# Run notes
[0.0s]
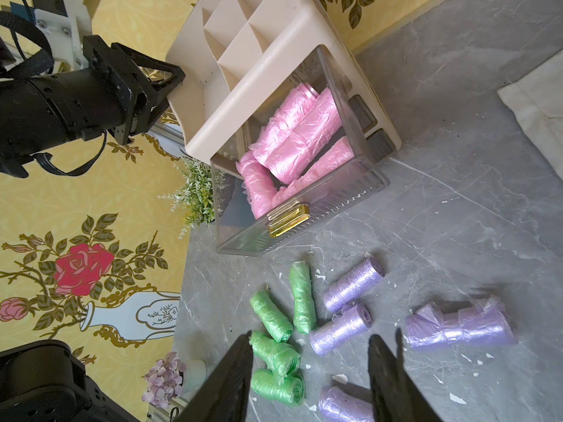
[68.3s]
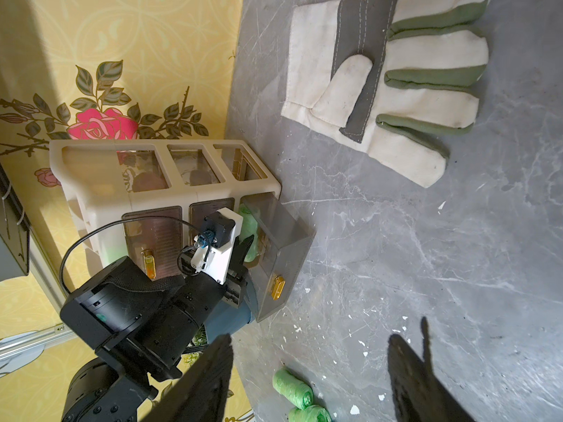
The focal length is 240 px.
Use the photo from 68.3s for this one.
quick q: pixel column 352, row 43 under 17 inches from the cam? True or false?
true

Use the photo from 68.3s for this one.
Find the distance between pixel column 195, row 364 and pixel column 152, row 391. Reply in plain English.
The direct distance between pixel column 195, row 364 and pixel column 152, row 391 works out to 9.7 inches.

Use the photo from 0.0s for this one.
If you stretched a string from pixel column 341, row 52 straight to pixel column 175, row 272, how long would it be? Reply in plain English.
Measured in 3D, the distance from pixel column 341, row 52 to pixel column 175, row 272 is 30.7 inches.

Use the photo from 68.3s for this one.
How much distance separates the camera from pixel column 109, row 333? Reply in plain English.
Pixel column 109, row 333 is at a depth of 9.6 inches.

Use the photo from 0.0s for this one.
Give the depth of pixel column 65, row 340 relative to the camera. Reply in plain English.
In camera coordinates, pixel column 65, row 340 has a depth of 24.9 inches.

